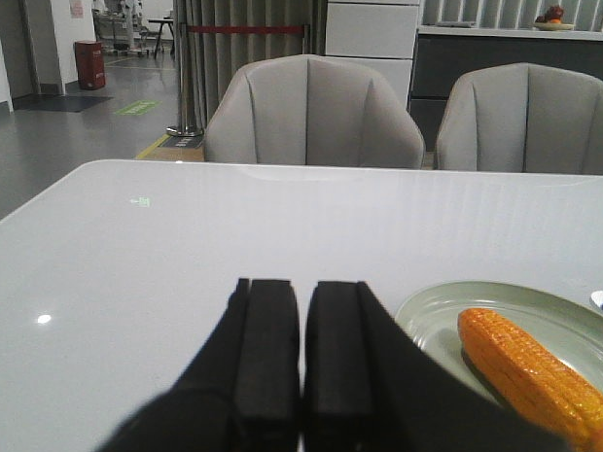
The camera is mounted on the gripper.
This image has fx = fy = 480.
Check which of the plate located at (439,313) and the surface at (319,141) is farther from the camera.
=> The surface at (319,141).
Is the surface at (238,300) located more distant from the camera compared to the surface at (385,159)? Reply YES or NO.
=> NO.
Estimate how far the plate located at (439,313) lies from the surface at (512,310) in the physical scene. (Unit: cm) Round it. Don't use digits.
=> Seven centimetres.
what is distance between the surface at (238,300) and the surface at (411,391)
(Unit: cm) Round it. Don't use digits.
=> Four centimetres.
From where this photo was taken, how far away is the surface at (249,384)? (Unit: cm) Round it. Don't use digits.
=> Eight centimetres.
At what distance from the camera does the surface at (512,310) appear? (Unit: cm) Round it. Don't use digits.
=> Forty-five centimetres.
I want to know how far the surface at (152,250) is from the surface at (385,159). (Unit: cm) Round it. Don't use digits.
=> Sixty-six centimetres.
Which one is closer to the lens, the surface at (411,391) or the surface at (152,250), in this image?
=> The surface at (411,391).
